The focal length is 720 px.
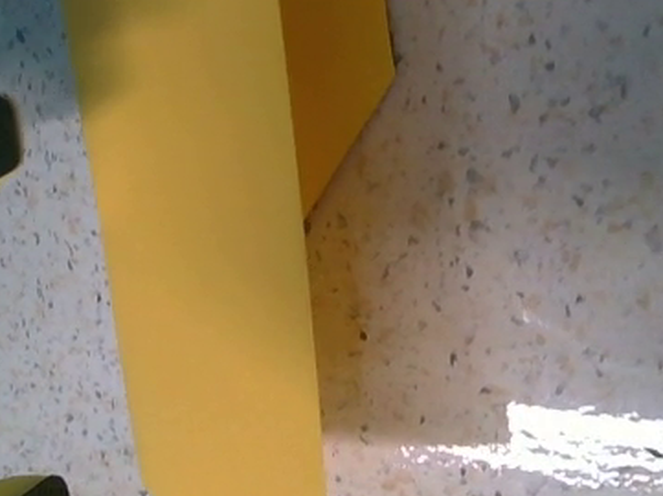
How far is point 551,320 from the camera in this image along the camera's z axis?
0.132 m

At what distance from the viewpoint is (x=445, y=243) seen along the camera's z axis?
0.467 ft

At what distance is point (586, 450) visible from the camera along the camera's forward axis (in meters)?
0.133

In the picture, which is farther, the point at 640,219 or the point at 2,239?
the point at 2,239

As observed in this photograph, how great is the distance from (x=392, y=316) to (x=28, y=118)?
13.4 cm

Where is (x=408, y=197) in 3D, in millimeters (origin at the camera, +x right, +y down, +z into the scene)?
(16, -10, 145)

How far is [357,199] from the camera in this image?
0.153m

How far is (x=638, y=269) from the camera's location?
0.121 metres

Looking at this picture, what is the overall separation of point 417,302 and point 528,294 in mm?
24

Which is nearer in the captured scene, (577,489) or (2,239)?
(577,489)

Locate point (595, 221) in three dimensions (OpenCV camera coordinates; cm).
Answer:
(4.6, -0.5, 12.4)

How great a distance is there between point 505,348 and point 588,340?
1.6cm

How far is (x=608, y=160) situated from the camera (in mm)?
120

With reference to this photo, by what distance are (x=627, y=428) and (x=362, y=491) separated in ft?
0.215

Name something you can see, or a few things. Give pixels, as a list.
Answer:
- paper (206,202)

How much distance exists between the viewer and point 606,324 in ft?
0.412

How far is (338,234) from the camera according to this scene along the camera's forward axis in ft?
0.517

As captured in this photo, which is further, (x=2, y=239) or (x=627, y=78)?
(x=2, y=239)
